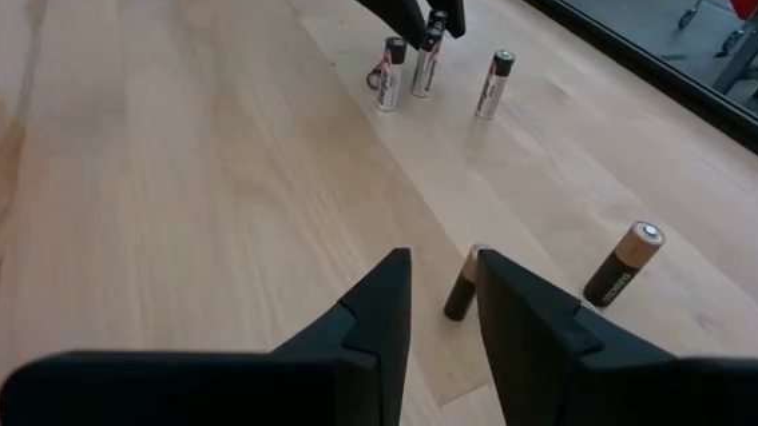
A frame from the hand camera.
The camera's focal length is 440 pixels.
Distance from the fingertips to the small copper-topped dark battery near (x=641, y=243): 10.8 centimetres.
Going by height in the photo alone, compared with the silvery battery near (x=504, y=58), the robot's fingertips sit lower.
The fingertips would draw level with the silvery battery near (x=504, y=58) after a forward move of 19.7 centimetres.
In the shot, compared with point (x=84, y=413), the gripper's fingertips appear higher.
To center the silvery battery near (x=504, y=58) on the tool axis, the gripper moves 5.3 centimetres right and 3.7 centimetres up.
